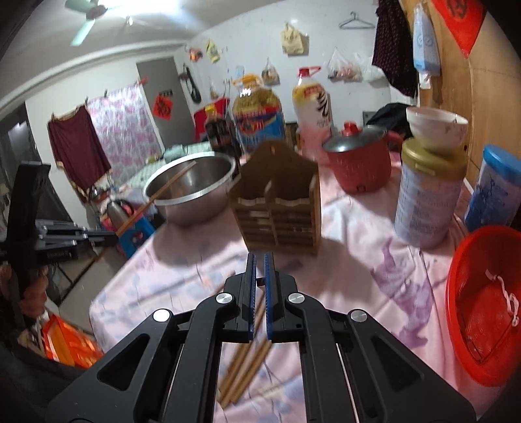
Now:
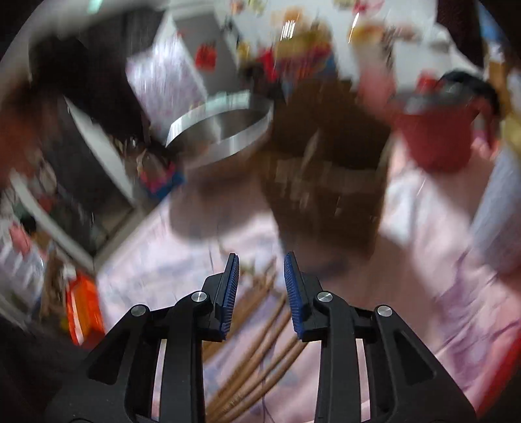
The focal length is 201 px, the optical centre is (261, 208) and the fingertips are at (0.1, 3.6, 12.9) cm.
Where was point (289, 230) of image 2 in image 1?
[257, 247]
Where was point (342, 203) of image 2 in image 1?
[293, 220]
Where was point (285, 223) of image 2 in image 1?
[254, 241]
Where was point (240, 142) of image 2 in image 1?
[211, 183]
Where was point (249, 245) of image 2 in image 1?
[229, 262]
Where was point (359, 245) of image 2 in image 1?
[307, 248]
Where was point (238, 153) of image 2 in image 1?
[211, 192]
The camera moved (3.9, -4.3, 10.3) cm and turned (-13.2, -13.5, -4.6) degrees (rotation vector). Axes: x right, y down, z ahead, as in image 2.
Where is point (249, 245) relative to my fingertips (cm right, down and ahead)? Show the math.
In image 1: (229, 262)
Lens distortion: small
With the camera's turn undone = (229, 262) rotated by (13.2, 13.5, 4.6) degrees = (275, 213)
Shift in y = 213 - 245 = -32 px
Pixels from centre = 213 - 208 = 5 px
Depth = (focal length × move down - pixels from centre × move ahead) / shift = (201 × (-4.3) - 5 × 10.3) / (-32) = (-864.3 - 51.5) / (-32) = -915.8 / (-32) = 28.6 cm
Right of the camera = (x - centre x) × depth / focal length = (249 - 261) × 28.6 / 201 = -1.7 cm
Down from the camera = (y - centre y) × depth / focal length = (245 - 208) × 28.6 / 201 = 5.3 cm
From the fingertips = (right, down, depth) - fingertips = (-1.7, 5.3, 28.6) - (0.1, 3.6, 12.9) = (-1.8, 1.7, 15.7) cm
If I closed now, would that point be between the fingertips? no
